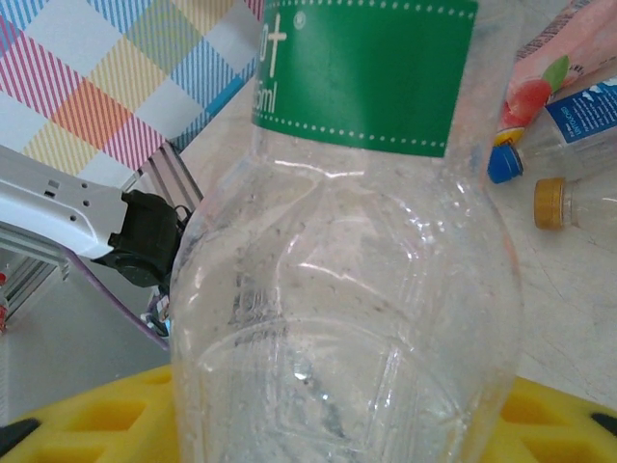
What depth does the camera see the tan cap at (x=549, y=188) at (centimetres)? Leave out the unit. 28.3
What depth does the camera see the bottle at (x=571, y=140) at (centimetres)? Leave out the unit. 27.7
What is the maximum extent of the tan cap at (x=549, y=188) (centimetres)? Leave out the unit. 3.8
what's the real distance the tan cap at (x=549, y=188) to the bottle at (x=571, y=140)
(Unit: centimetres) Leave out the unit. 3.7
